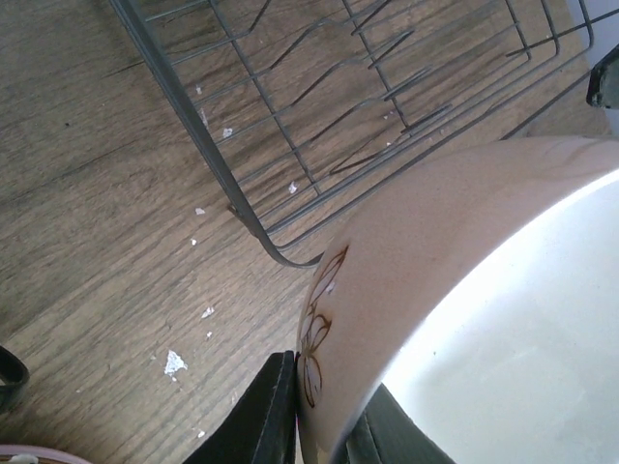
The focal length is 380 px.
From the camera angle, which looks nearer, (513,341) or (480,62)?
(513,341)

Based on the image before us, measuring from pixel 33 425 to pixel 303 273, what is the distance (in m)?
0.205

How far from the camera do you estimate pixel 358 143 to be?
1.114ft

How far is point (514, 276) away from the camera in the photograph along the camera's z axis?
4.57 inches

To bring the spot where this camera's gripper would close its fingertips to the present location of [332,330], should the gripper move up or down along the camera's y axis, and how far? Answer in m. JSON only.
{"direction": "up", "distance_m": 0.019}

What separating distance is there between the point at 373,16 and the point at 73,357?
36.7cm

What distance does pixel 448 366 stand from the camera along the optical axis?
0.403 ft

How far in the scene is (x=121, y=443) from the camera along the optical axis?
0.839 ft

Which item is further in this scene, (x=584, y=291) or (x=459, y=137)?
(x=459, y=137)

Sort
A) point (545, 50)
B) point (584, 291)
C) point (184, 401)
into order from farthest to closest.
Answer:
1. point (545, 50)
2. point (184, 401)
3. point (584, 291)

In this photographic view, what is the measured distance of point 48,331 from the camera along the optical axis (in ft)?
0.779

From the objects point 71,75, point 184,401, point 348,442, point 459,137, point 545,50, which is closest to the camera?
point 348,442

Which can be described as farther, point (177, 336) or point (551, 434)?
point (177, 336)

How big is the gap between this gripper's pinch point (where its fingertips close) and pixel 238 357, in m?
0.214

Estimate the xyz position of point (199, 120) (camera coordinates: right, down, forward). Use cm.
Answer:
(-5.1, -5.2, 16.9)

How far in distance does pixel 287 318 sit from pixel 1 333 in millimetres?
188

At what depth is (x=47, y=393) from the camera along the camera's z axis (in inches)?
9.34

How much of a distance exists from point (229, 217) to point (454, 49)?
0.296 metres

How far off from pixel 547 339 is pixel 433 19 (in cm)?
36.3

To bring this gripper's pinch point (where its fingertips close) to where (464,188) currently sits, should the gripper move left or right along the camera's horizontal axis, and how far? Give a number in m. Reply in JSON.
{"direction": "right", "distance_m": 0.025}

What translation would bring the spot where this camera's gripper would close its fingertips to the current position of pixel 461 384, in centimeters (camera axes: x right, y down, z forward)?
(4.8, 1.4, 2.9)

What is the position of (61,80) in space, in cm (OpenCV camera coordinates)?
(-16.2, -9.9, 24.0)

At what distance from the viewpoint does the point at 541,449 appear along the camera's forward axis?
0.121 meters

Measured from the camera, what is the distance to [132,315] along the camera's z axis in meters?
0.259

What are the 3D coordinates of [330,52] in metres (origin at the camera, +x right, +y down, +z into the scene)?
(0.015, -0.158, 0.327)

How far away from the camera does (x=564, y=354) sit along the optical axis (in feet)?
0.398

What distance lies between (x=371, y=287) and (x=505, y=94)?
453 millimetres
